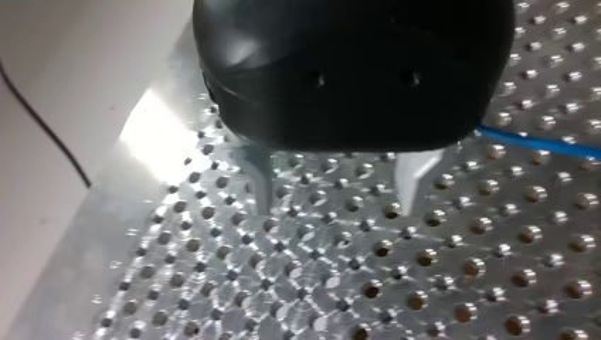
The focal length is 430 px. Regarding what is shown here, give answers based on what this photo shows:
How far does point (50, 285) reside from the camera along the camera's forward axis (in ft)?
0.814

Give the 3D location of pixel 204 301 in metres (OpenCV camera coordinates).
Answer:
(-0.050, 0.062, 0.218)

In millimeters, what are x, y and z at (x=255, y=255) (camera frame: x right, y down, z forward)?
(-25, 39, 223)

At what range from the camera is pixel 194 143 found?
0.891 feet

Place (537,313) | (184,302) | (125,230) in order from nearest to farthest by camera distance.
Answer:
1. (537,313)
2. (184,302)
3. (125,230)

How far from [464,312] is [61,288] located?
0.702 feet

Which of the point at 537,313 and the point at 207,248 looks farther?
the point at 207,248

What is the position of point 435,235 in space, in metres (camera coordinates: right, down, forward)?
(0.062, 0.026, 0.202)

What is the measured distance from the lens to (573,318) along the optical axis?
17.2 cm

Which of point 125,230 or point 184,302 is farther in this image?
point 125,230

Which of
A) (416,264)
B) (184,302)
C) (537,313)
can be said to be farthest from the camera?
(184,302)

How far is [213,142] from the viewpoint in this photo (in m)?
0.268

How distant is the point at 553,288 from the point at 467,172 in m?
0.063

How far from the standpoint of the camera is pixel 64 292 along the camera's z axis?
0.796 feet

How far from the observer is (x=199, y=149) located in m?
0.268

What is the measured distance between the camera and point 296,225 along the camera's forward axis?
22.4cm

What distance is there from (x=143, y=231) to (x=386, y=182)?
14.1 cm

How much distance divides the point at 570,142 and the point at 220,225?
0.180m

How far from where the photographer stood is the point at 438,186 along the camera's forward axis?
0.213 metres

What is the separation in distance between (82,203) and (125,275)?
66mm

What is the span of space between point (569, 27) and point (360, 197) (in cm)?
14.8

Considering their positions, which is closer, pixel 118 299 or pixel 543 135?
pixel 543 135

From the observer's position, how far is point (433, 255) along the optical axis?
199mm
